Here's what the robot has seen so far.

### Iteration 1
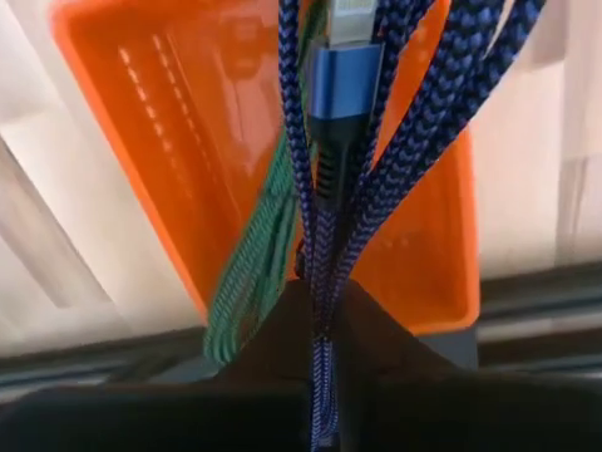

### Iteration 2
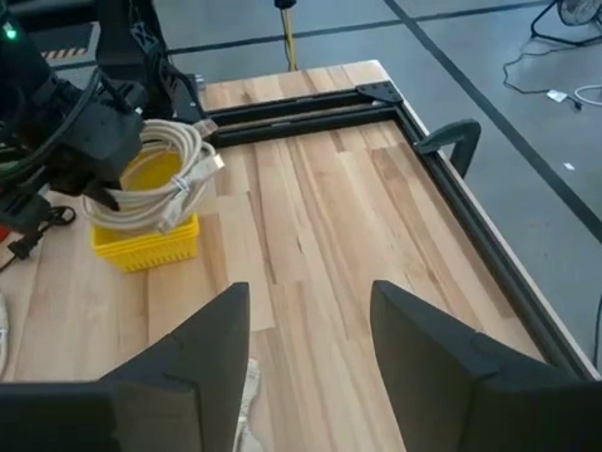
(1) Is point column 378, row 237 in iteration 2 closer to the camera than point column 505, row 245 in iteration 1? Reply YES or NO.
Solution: NO
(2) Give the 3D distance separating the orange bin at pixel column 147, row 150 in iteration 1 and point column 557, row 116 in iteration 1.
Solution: 18.7cm
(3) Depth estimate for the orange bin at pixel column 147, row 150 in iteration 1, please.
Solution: 14.6cm
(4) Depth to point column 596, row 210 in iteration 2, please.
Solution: 169.2cm
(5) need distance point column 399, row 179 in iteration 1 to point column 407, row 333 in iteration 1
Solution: 2.9cm
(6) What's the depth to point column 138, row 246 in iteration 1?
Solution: 24.8cm
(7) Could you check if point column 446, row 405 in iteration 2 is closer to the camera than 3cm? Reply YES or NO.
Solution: NO
